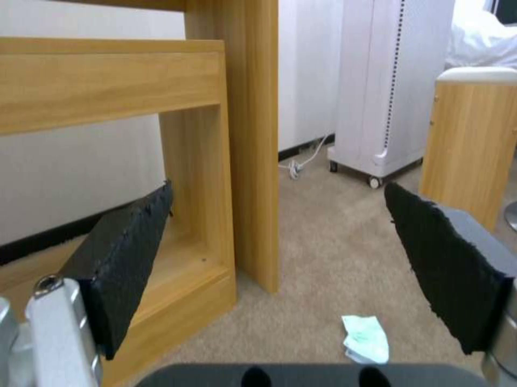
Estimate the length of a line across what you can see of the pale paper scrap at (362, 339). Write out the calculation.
True size ≈ 10.0 cm
Endpoints: (344, 340), (386, 338)
Size in pixels = √((386 - 344)² + (340 - 338)²) = 42 px
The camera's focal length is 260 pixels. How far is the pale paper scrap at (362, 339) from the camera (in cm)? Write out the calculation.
Distance from the camera = focal length × true size / size in pixels = 260 × 10.0 / 42 = 61.9 cm
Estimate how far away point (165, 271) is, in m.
0.673
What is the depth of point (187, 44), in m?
0.486
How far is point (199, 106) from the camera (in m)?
0.524
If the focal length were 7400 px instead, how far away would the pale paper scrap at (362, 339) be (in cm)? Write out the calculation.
Distance from the camera = focal length × true size / size in pixels = 7400 × 10.0 / 42 = 1761.9 cm
